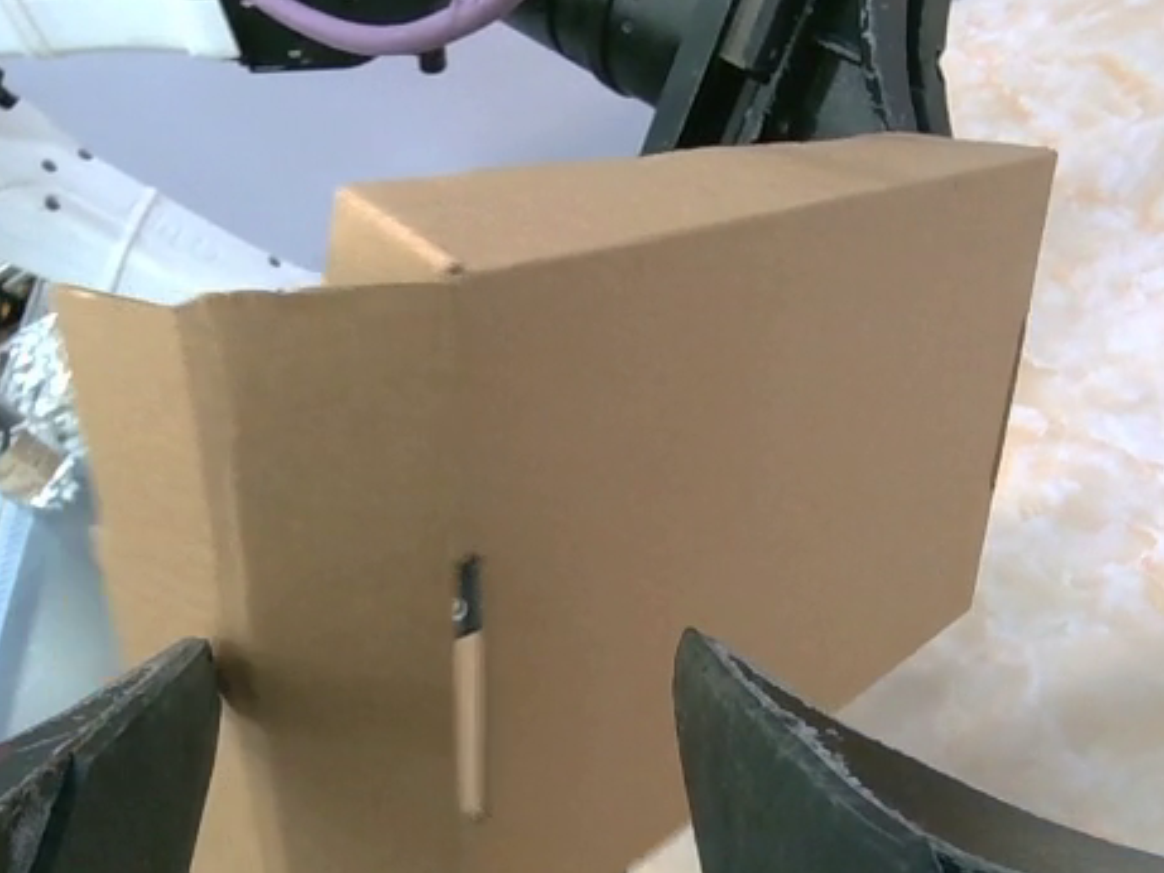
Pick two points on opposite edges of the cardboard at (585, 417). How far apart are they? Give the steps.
Actual span ~ 12.4 cm
Edge pixels: (544, 167), (657, 843)
Apparent span = sqrt((657 - 544)**2 + (843 - 167)**2) = 685 px
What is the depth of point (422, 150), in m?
0.773
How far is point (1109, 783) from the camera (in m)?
0.364
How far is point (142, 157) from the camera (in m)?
0.757
